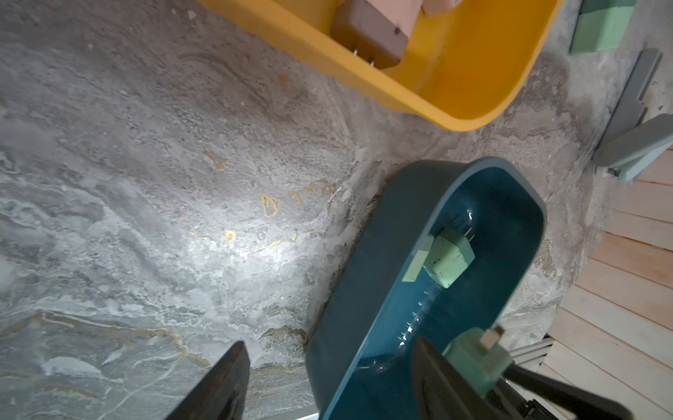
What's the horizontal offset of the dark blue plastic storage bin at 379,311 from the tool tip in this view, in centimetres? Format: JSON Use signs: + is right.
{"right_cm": 3.1}
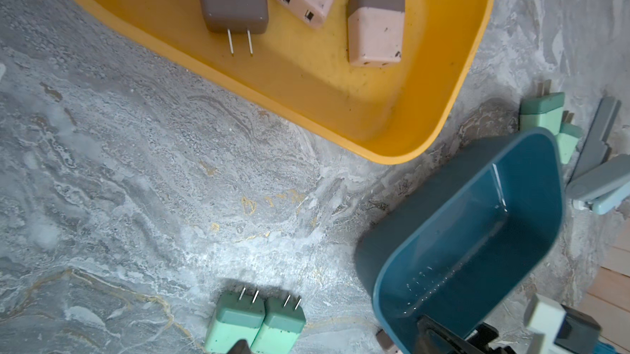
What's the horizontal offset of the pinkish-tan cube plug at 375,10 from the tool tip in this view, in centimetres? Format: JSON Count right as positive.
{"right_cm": 3.2}
